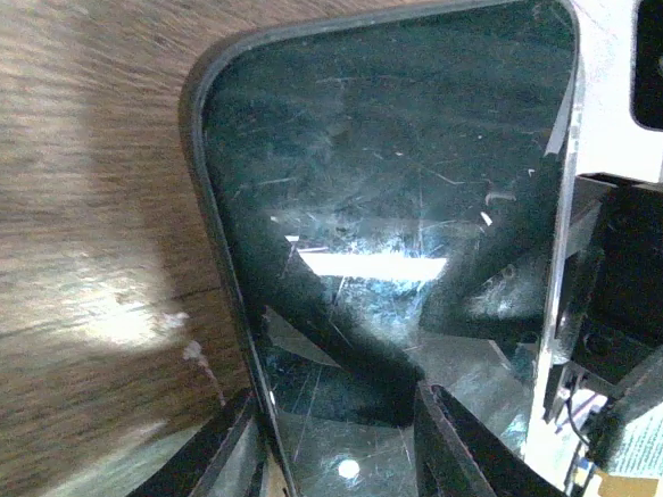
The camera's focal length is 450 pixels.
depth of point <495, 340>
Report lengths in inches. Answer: Roughly 4.2 in.
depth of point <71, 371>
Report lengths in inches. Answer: Roughly 2.7 in.
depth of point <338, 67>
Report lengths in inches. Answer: Roughly 2.8 in.
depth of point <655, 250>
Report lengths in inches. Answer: Roughly 5.4 in.
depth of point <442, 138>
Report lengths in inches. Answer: Roughly 3.3 in.
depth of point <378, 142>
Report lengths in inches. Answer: Roughly 3.1 in.
